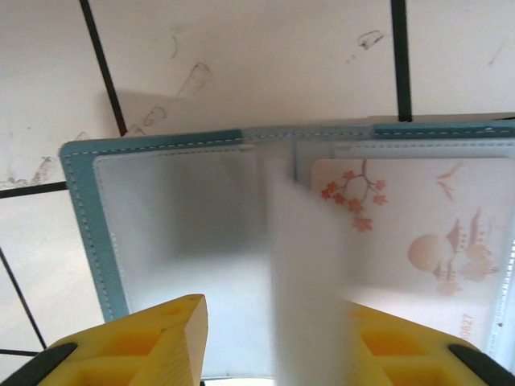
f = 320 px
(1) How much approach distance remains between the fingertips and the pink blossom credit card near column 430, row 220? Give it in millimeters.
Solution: It's 14 mm.
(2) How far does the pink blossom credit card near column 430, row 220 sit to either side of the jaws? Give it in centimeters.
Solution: Close to 5.2 cm to the right.
